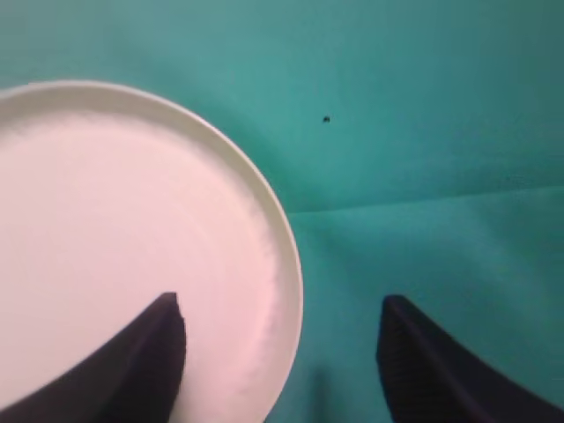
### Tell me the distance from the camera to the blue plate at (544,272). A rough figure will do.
Not in frame

